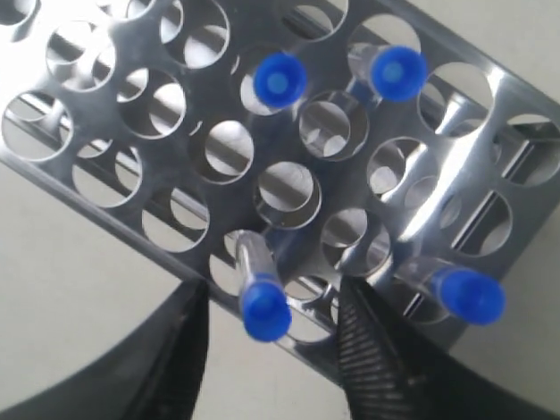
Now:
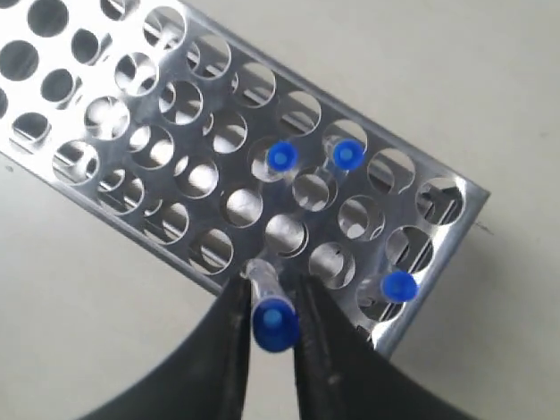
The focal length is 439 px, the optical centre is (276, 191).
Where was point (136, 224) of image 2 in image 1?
[64, 176]
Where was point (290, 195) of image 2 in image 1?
[296, 134]
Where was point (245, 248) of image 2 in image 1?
[226, 215]
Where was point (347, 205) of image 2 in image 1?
[382, 150]
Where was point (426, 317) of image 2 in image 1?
hidden
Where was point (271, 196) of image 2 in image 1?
[265, 136]
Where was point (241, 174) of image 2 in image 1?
[222, 101]
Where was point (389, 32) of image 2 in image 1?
out of view
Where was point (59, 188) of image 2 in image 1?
out of view
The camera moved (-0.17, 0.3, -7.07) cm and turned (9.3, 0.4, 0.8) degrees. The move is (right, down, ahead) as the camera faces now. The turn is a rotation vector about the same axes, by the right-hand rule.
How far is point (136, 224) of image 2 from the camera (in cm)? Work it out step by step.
Same point in image 1: (64, 176)
Lens distortion: small
Corrected for the turn = (64, 176) rotated by (-9.3, -0.4, -0.8) degrees = (59, 251)
Parallax in x = 59 - 136 = -77 px
Pixels from centre = 59 - 276 = -217 px
Depth = (focal length * move right - pixels from centre * move ahead) / parallax = (439 * (-0.17) - (-217) * (-7.07)) / (-77) = (-74.63 - 1534.19) / (-77) = -1608.82 / (-77) = 20.9 cm
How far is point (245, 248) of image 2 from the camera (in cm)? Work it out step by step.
Same point in image 1: (226, 215)
Lens distortion: small
Corrected for the turn = (226, 215) rotated by (-9.3, -0.4, -0.8) degrees = (223, 289)
Parallax in y = 289 - 248 = 41 px
Pixels from centre = 289 - 191 = 98 px
Depth = (focal length * move down - pixels from centre * move ahead) / parallax = (439 * 0.3 - 98 * (-7.07)) / 41 = (131.7 - (-692.86)) / 41 = 824.56 / 41 = 20.1 cm
